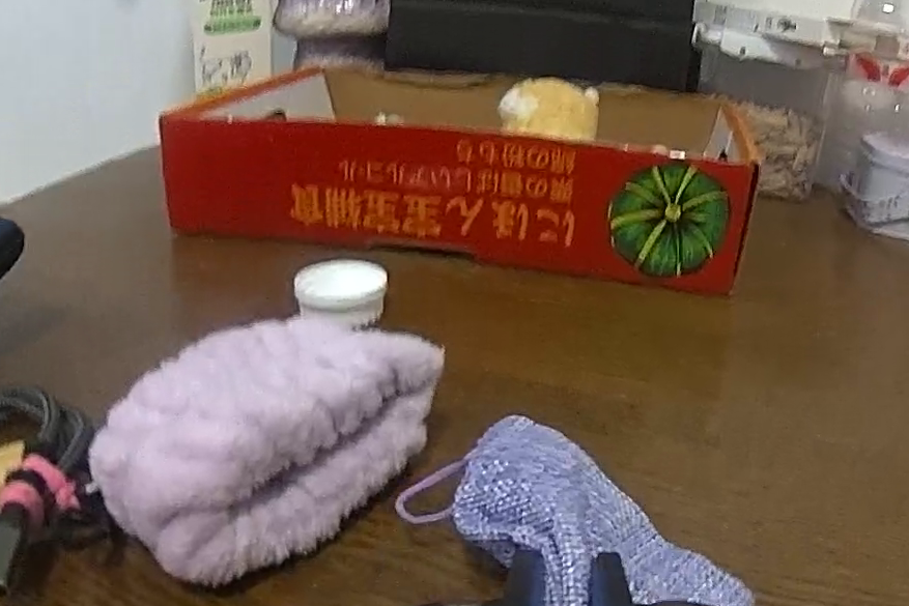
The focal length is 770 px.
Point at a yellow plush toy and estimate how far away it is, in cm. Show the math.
Location: (547, 108)
Opposite edges: (499, 102), (599, 114)
Size in pixels = √((599 − 499)² + (114 − 102)²) = 101 px
Actual size ≈ 5.7 cm
Depth = focal length × actual size ÷ size in pixels = 770 × 5.7 ÷ 101 = 43.5 cm
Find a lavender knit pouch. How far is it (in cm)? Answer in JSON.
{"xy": [563, 522], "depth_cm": 15.3}
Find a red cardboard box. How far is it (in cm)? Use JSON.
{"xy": [459, 206], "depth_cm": 37.7}
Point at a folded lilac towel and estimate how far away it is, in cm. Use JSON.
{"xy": [273, 444], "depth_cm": 17.9}
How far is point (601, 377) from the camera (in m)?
0.30
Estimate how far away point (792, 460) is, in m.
0.26
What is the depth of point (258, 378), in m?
0.19
